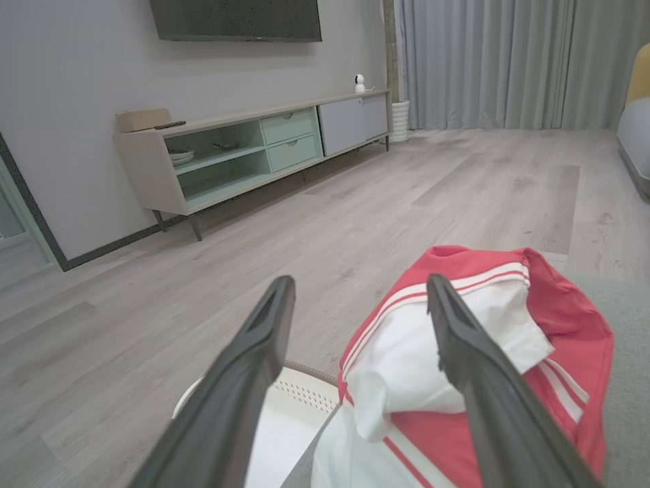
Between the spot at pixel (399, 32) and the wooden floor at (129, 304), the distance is 12 feet.
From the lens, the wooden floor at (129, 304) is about 4 feet away.
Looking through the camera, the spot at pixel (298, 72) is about 8 feet away.
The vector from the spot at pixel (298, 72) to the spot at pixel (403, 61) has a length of 6 feet.
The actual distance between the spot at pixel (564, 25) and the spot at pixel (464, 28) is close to 3 feet.
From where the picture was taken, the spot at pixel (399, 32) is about 11 feet away.
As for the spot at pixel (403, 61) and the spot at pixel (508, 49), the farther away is the spot at pixel (403, 61).
